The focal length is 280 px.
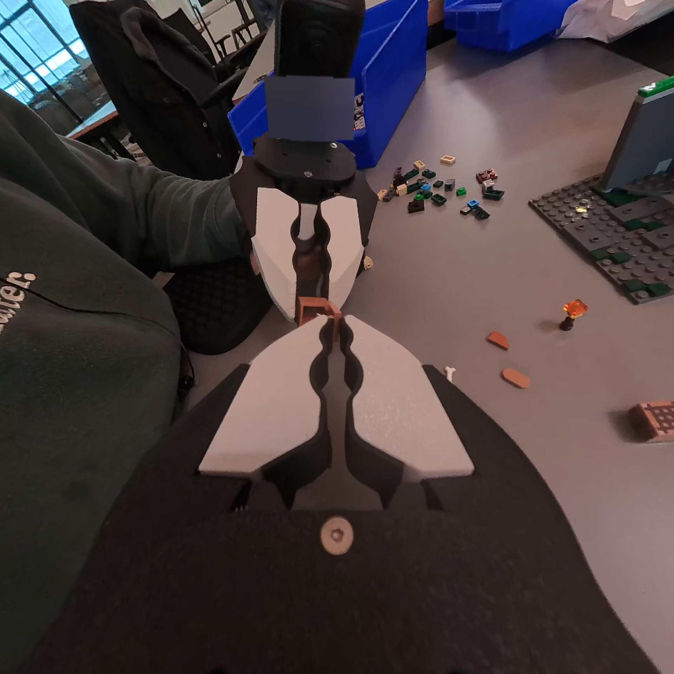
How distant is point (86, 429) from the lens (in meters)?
0.19

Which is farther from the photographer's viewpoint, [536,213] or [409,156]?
[409,156]

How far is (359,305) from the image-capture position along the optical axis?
0.26 m

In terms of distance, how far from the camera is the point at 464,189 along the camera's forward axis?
0.952ft

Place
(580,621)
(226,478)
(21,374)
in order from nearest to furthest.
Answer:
(580,621) < (226,478) < (21,374)

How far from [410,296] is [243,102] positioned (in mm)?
396

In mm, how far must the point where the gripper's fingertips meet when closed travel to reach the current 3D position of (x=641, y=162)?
261

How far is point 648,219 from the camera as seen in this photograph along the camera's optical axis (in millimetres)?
203

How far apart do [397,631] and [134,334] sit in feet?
0.91

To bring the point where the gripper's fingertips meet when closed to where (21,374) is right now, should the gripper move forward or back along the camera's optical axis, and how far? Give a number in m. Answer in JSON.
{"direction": "forward", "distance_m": 0.029}

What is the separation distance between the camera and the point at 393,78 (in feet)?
1.21

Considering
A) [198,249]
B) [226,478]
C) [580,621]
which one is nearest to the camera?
[580,621]

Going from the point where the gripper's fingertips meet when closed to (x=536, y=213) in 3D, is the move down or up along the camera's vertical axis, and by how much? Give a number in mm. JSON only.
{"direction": "up", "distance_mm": 99}

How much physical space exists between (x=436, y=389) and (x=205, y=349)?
0.26m

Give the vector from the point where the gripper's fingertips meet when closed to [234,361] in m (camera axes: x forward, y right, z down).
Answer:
(0.132, -0.100, 0.032)

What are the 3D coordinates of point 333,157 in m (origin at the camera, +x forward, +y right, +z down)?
(0.206, -0.002, -0.131)

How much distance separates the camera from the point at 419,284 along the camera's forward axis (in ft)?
0.82

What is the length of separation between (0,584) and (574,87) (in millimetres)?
629

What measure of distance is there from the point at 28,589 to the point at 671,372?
0.36 m

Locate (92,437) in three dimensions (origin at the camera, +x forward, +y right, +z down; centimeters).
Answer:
(19.0, -16.4, 6.8)

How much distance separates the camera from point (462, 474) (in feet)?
0.21

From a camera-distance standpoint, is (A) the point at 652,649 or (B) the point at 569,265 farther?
(B) the point at 569,265

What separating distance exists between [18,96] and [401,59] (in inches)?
251.89

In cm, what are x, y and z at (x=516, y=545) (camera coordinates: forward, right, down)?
(5.2, 3.3, 3.8)

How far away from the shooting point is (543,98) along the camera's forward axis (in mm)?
336

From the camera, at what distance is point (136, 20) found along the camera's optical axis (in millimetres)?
941

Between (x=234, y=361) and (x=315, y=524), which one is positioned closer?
(x=315, y=524)
